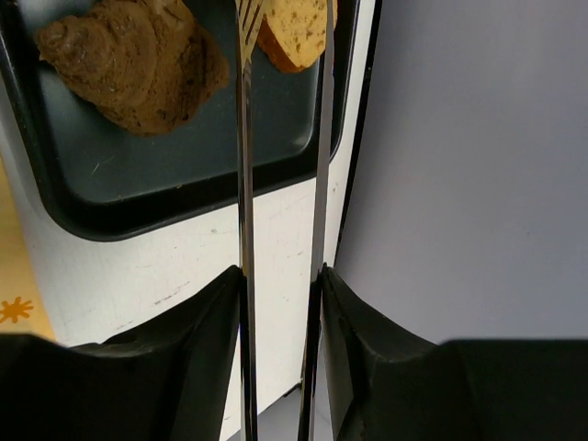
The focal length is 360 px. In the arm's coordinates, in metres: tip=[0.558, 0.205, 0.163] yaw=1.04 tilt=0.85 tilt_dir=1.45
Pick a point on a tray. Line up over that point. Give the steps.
Tray: at (111, 184)
Going straight down, the gripper lands at: (128, 167)
Error right in the picture ≈ -0.013 m
Error up in the picture ≈ -0.008 m
Picture right, in the arm's axes = (cos(yaw), sin(yaw)) = (cos(1.04), sin(1.04)) = (0.506, 0.862)
Picture up, in the arm's axes = (-sin(yaw), cos(yaw)) = (-0.862, 0.506)
Move = error right * picture right + error up * picture up = -0.013 * (0.506, 0.862) + (-0.008) * (-0.862, 0.506) = (0.000, -0.015) m
Goal = tip + move = (0.558, 0.205) + (0.000, -0.015) = (0.558, 0.190) m
Distance to move = sqrt(0.000^2 + (-0.015)^2) = 0.015 m
Lined up before the move (within 0.02 m)? 0.015 < 0.02, so yes
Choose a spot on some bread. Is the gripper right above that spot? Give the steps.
Bread: at (292, 31)
Going straight down, the gripper lands at: (128, 167)
Error right in the picture ≈ 0.120 m
Error up in the picture ≈ 0.072 m
Picture right, in the arm's axes = (cos(yaw), sin(yaw)) = (cos(1.04), sin(1.04)) = (0.506, 0.862)
Picture up, in the arm's axes = (-sin(yaw), cos(yaw)) = (-0.862, 0.506)
Move = error right * picture right + error up * picture up = 0.120 * (0.506, 0.862) + 0.072 * (-0.862, 0.506) = (-0.001, 0.140) m
Goal = tip + move = (0.558, 0.205) + (-0.001, 0.140) = (0.557, 0.345) m
Distance to move = sqrt((-0.001)^2 + 0.140^2) = 0.140 m
Lined up (within 0.02 m)? 0.140 >= 0.02, so no
